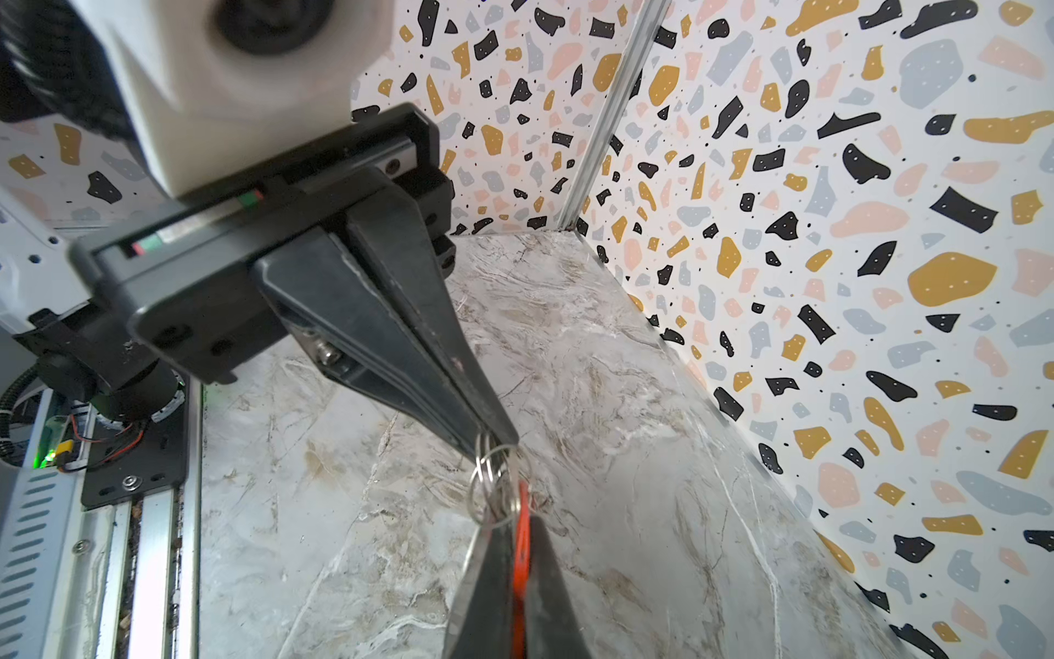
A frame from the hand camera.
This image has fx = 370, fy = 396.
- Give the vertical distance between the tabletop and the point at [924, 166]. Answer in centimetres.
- 39.7cm.
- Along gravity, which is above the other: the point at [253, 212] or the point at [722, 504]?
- The point at [253, 212].
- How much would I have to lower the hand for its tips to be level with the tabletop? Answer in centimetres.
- 34.5cm.
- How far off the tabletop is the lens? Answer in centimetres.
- 44.4cm.
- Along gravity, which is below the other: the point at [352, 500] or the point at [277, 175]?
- The point at [352, 500].
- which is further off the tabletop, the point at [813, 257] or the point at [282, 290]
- The point at [282, 290].
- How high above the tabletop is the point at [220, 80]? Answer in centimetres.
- 41.3cm.
